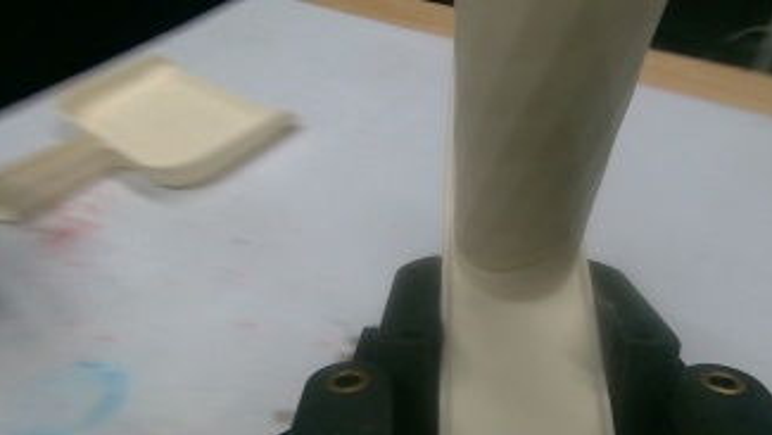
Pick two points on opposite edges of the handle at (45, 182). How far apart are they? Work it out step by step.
True size ≈ 3.3 cm
Opposite edges: (33, 156), (56, 203)
Apparent size = √((56 - 33)² + (203 - 156)²) = 52 px
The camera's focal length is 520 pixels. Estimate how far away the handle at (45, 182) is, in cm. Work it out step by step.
Depth = focal length × true size / apparent size = 520 × 3.3 / 52 = 33.0 cm
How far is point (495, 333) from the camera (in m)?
0.089
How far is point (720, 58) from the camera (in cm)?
160.4
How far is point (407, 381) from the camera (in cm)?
7.9
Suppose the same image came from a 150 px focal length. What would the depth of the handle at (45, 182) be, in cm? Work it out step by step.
Depth = focal length × true size / apparent size = 150 × 3.3 / 52 = 9.5 cm
